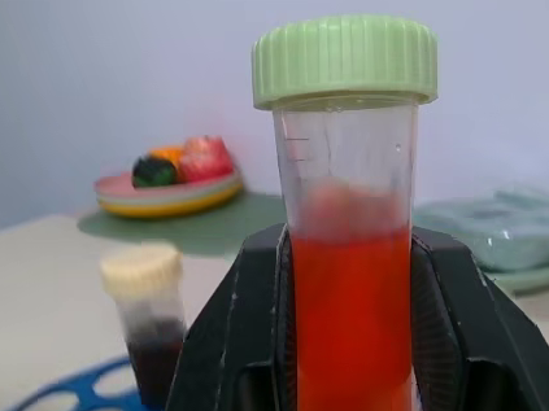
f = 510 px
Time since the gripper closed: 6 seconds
Q: How far is the point at column 218, row 201 from where the picture was taken, in cm? Number only.
A: 73.4
Q: depth of the point at column 288, row 87
Give it in cm. Number only.
A: 7.7
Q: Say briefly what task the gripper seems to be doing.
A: Holding or moving a capped tube
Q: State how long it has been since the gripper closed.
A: 6 seconds
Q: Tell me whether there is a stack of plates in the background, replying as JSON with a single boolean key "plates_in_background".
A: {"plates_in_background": true}
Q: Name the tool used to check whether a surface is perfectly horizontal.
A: A spirit level
Q: What distance is the pale green cap at pixel column 345, row 62 from the camera at, in cm? Number only.
A: 7.3
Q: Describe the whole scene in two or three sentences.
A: A black gripper holds a clear tube with a pale green ribbed cap and bright red contents. Behind it on a light table are a smaller container with a cream lid and dark contents, and a blue object with holes. Further back are stacked colourful plates holding red, orange and dark green items, with some pale green items to the right.
